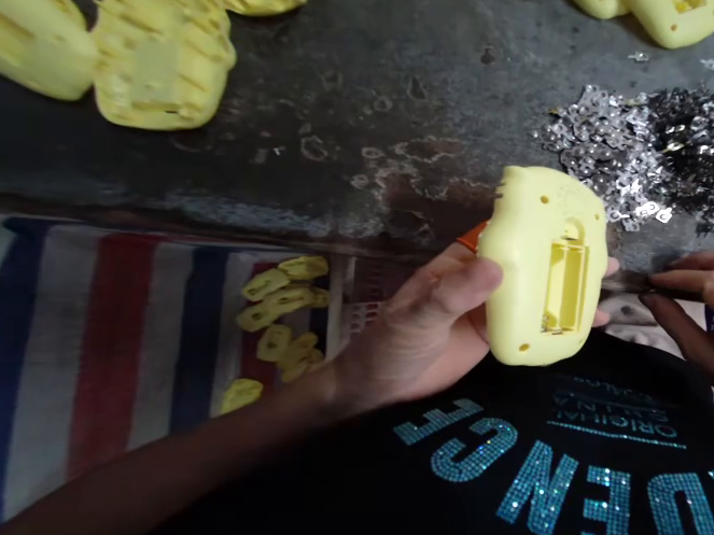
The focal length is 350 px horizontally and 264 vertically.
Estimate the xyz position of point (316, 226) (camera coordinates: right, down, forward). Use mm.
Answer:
(-22, -34, 269)

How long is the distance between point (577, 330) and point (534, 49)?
0.26 m

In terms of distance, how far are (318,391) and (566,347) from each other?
0.397 ft

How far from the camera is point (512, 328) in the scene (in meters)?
0.13

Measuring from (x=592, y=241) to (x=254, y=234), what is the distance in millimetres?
213

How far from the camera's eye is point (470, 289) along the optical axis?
128 millimetres

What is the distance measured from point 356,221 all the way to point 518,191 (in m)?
0.14

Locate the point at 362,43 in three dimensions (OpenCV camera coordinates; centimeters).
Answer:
(0.5, -19.8, 27.3)

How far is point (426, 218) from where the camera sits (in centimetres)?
23.9

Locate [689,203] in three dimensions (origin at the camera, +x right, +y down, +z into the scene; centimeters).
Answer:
(19.8, -6.0, 16.3)

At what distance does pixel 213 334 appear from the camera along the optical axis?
1.11 m

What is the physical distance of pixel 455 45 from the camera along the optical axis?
0.814 ft

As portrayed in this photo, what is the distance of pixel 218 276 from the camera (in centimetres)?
111.2

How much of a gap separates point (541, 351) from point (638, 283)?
0.356 feet

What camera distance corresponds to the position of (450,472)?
13.0 centimetres

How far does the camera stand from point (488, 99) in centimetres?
23.3

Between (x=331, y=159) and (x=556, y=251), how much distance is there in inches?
7.07

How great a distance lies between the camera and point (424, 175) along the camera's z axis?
24.4 centimetres
